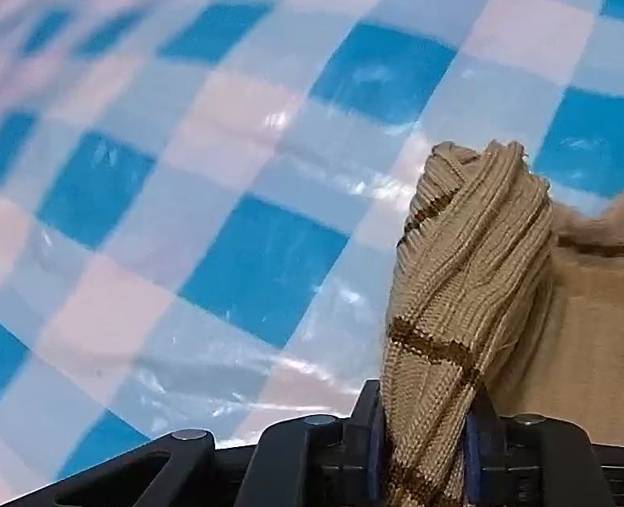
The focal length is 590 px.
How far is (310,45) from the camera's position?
0.300m

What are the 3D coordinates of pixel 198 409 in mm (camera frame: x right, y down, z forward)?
(-45, 60, 224)

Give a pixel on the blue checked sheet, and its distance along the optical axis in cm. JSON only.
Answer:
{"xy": [233, 145], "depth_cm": 28.5}

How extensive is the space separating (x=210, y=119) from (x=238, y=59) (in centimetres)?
4.0

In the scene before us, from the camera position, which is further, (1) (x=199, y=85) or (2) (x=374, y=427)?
(1) (x=199, y=85)

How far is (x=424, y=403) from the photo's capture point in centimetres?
13.1

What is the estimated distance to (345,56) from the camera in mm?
292

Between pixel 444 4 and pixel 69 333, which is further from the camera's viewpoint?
pixel 444 4

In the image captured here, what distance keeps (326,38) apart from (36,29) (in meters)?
0.318

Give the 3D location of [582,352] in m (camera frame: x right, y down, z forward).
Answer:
(0.075, 0.028, 0.154)

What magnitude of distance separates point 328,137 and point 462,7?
0.351 feet

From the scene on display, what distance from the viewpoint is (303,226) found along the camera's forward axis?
10.04 inches

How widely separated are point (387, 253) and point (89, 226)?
153 mm

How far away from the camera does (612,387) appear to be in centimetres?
14.6

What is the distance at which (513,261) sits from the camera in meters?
0.147

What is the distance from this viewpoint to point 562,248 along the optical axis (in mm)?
196

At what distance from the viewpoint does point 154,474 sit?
8.5 centimetres

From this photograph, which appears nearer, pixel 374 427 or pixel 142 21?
pixel 374 427
